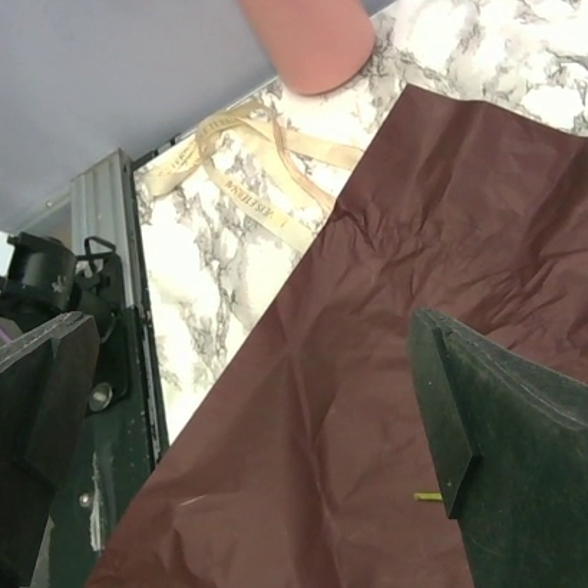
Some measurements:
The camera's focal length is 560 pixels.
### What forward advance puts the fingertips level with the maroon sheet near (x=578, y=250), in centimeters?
19.0 centimeters

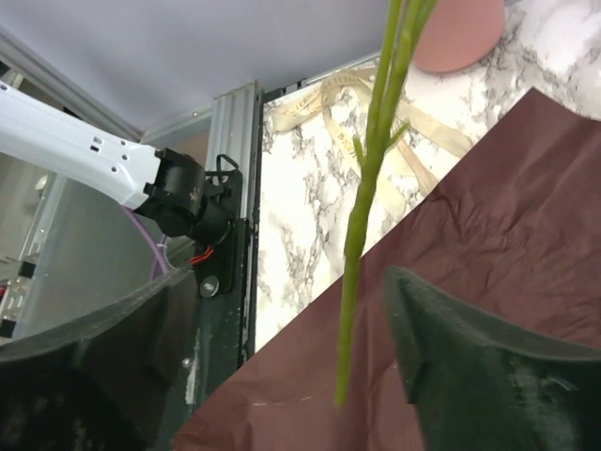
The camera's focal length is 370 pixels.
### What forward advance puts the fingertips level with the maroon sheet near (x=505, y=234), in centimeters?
14.6 centimeters

